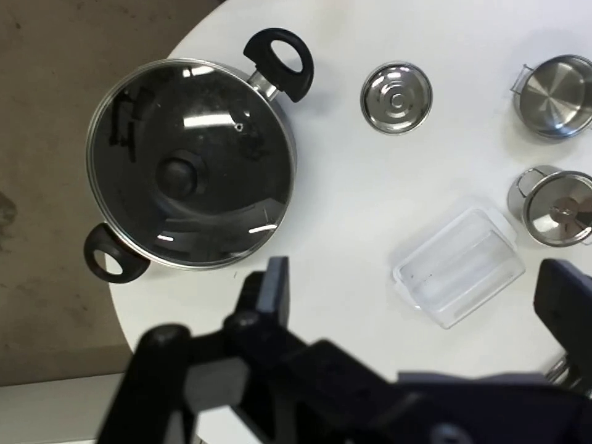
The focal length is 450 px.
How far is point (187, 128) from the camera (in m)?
0.573
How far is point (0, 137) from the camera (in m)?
1.415
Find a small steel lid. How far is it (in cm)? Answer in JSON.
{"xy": [397, 99], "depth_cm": 58.3}
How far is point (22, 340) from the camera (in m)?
1.651
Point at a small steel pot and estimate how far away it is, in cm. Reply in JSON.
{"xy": [560, 95], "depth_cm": 56.6}
